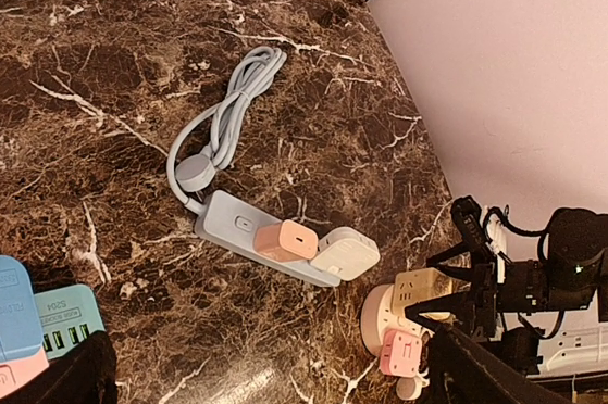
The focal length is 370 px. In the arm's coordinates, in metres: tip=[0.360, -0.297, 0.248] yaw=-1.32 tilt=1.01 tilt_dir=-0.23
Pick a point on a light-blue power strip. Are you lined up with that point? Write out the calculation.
Light-blue power strip: at (70, 315)
Going straight down, the gripper lands at: (102, 322)
Gap right in the picture ≈ -0.031 m
Gap up in the picture ≈ 0.003 m
Picture right, in the arm's axes = (cos(yaw), sin(yaw)) = (cos(-1.32), sin(-1.32)) = (0.248, -0.969)
Picture up, in the arm's axes = (-sin(yaw), cos(yaw)) = (0.969, 0.248)
Move = gap right · picture right + gap up · picture up = -0.031 · (0.248, -0.969) + 0.003 · (0.969, 0.248) = (-0.005, 0.031) m
Target = tip + move = (0.360, -0.297) + (-0.005, 0.031) = (0.355, -0.266) m
Distance to move = √((-0.005)² + 0.031²) = 0.031 m
Lined up (within 0.02 m)? 0.031 ≥ 0.02, so no
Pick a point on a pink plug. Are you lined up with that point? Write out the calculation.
Pink plug: at (400, 355)
Going straight down, the gripper lands at: (102, 322)
Gap right in the picture ≈ 0.329 m
Gap up in the picture ≈ -0.048 m
Picture right, in the arm's axes = (cos(yaw), sin(yaw)) = (cos(-1.32), sin(-1.32)) = (0.248, -0.969)
Picture up, in the arm's axes = (-sin(yaw), cos(yaw)) = (0.969, 0.248)
Move = gap right · picture right + gap up · picture up = 0.329 · (0.248, -0.969) + (-0.048) · (0.969, 0.248) = (0.035, -0.331) m
Target = tip + move = (0.360, -0.297) + (0.035, -0.331) = (0.395, -0.628) m
Distance to move = √(0.035² + (-0.331)²) = 0.333 m
Lined up (within 0.02 m)? 0.333 ≥ 0.02, so no
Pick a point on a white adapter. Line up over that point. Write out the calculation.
White adapter: at (347, 253)
Going straight down, the gripper lands at: (102, 322)
Gap right in the picture ≈ 0.216 m
Gap up in the picture ≈ 0.072 m
Picture right, in the arm's axes = (cos(yaw), sin(yaw)) = (cos(-1.32), sin(-1.32)) = (0.248, -0.969)
Picture up, in the arm's axes = (-sin(yaw), cos(yaw)) = (0.969, 0.248)
Move = gap right · picture right + gap up · picture up = 0.216 · (0.248, -0.969) + 0.072 · (0.969, 0.248) = (0.123, -0.191) m
Target = tip + move = (0.360, -0.297) + (0.123, -0.191) = (0.483, -0.488) m
Distance to move = √(0.123² + (-0.191)²) = 0.227 m
Lined up before the move (within 0.02 m)? 0.227 ≥ 0.02, so no
